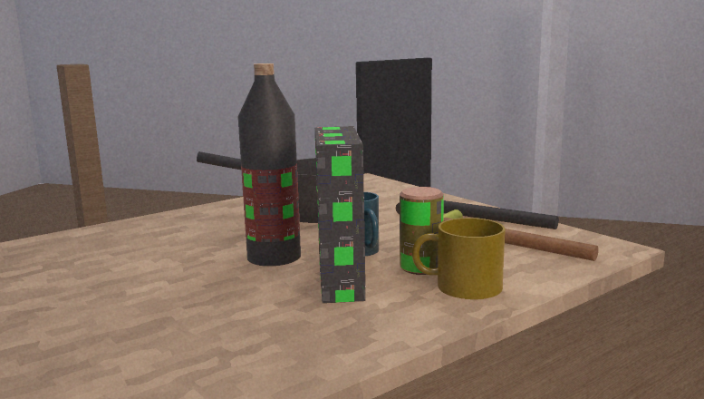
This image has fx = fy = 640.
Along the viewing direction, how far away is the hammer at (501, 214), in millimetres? 1193 mm
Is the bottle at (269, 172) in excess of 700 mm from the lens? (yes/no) Yes
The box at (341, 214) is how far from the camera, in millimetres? 834 mm
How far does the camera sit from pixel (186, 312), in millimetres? 847 mm
